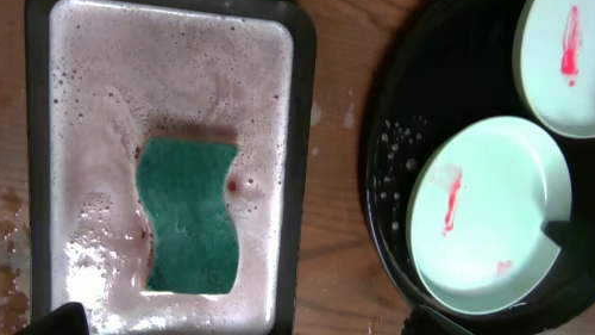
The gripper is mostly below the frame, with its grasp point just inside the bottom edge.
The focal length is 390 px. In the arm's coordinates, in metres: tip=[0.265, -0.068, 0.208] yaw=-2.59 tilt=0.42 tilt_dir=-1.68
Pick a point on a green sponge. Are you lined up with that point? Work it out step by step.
Green sponge: pixel (185, 165)
Going straight down, the gripper lands at: (176, 202)
Error right in the image ≈ 0.006 m
Error up in the image ≈ 0.025 m
Image right, in the arm's axes = (cos(yaw), sin(yaw)) = (cos(-2.59), sin(-2.59)) = (-0.852, -0.524)
Image up, in the arm's axes = (-sin(yaw), cos(yaw)) = (0.524, -0.852)
Move = error right × image right + error up × image up = 0.006 × (-0.852, -0.524) + 0.025 × (0.524, -0.852) = (0.008, -0.024) m
Target = tip + move = (0.265, -0.068) + (0.008, -0.024) = (0.273, -0.092) m
Distance to move = √(0.008² + (-0.024)²) = 0.025 m
Lined up (within 0.02 m)? 0.025 ≥ 0.02, so no
